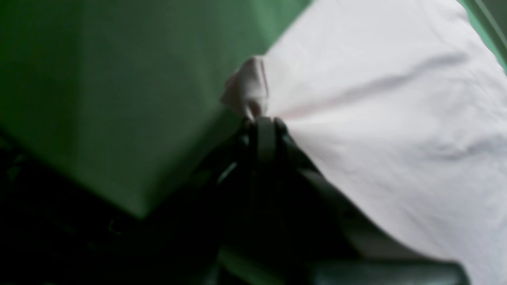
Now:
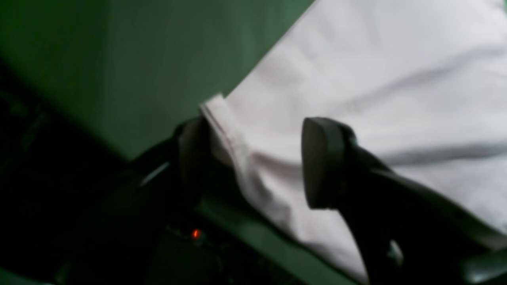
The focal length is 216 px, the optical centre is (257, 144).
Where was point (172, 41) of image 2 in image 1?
[138, 95]
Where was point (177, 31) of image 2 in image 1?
[143, 86]
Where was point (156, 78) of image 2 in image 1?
[124, 128]
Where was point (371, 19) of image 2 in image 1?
[317, 59]
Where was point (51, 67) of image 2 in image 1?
[29, 127]
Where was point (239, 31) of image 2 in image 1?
[199, 80]
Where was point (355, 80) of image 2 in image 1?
[306, 113]
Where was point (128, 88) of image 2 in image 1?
[99, 140]
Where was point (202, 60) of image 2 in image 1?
[166, 109]
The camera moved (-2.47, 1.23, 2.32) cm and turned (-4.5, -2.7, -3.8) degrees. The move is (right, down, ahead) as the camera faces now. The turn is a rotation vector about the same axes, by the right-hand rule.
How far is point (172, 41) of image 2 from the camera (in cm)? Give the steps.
Same point in image 1: (138, 95)
Lens distortion: small
Without the rotation = (138, 95) rotated by (4.5, 2.7, 3.8) degrees = (152, 71)
Disparity in y = 71 − 41 = 30 px
Pixels from centre = 71 − 144 = -73 px
Depth = (focal length × move down − pixels from centre × move ahead) / disparity = (216 × 1.23 − (-73) × 2.32) / 30 = (265.68 − (-169.36)) / 30 = 435.04 / 30 = 14.5 cm
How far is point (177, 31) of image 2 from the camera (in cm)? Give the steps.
Same point in image 1: (143, 86)
Lens distortion: small
Without the rotation = (143, 86) rotated by (4.5, 2.7, 3.8) degrees = (158, 62)
Disparity in y = 62 − 31 = 31 px
Pixels from centre = 62 − 144 = -82 px
Depth = (focal length × move down − pixels from centre × move ahead) / disparity = (216 × 1.23 − (-82) × 2.32) / 31 = (265.68 − (-190.24)) / 31 = 455.92 / 31 = 14.7 cm
